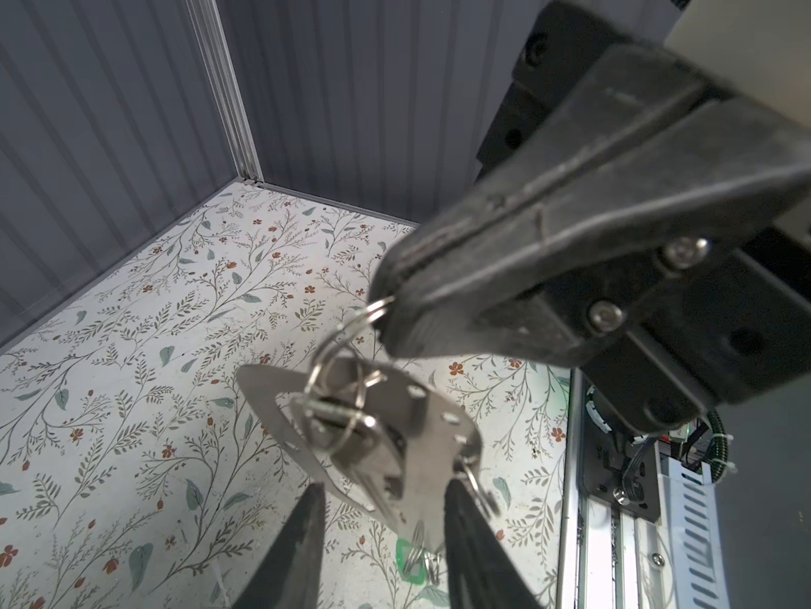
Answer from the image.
Prompt: How far is the green tag displaced sideways from the gripper fingers? Reply in plain English.
Response: It's 3.3 cm to the right.

Prompt: How much reach is still needed along the approach axis to get level with the green tag? Reply in plain English.
Response: It's 10.9 cm.

